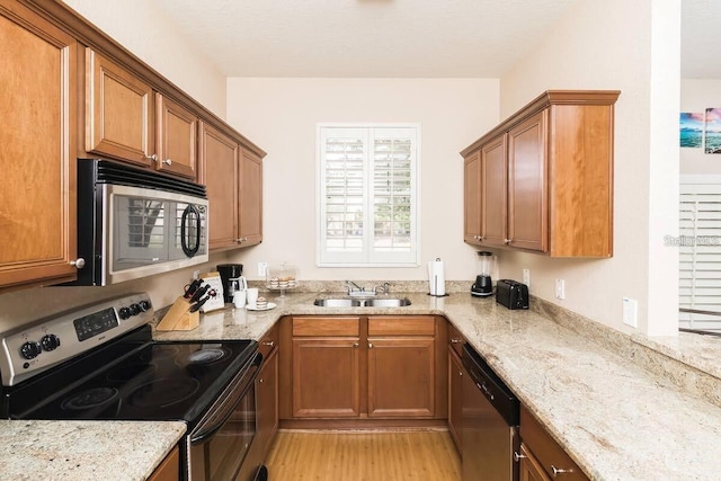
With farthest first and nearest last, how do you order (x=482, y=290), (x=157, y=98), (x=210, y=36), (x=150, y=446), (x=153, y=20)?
(x=482, y=290) > (x=210, y=36) > (x=153, y=20) > (x=157, y=98) > (x=150, y=446)

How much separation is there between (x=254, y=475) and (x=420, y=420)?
1.27 m

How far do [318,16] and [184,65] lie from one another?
0.95 metres

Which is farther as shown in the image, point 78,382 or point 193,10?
point 193,10

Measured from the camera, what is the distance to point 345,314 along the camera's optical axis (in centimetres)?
262

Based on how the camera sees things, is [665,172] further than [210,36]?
No

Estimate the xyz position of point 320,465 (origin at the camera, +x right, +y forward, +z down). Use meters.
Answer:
(-0.25, 2.29, 1.40)

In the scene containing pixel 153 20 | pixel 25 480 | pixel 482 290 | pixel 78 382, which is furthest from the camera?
pixel 482 290

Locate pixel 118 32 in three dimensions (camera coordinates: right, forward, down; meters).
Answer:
(-1.18, 1.79, -1.01)

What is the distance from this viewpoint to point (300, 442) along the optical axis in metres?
2.54

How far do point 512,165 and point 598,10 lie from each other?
2.75ft

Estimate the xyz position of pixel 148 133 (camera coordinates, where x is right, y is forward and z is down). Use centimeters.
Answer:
(-90, 155, -45)

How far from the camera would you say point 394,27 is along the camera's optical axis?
237 centimetres

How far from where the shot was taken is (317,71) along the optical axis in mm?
3029

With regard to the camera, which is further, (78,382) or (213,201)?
(213,201)

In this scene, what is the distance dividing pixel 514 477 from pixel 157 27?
9.32ft

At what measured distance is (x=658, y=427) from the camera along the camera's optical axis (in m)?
1.04

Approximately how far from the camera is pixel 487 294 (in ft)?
9.78

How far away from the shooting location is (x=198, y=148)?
6.66 ft

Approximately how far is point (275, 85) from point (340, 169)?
92 centimetres

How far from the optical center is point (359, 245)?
3211 millimetres

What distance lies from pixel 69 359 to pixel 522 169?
7.39ft

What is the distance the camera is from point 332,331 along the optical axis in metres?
2.62
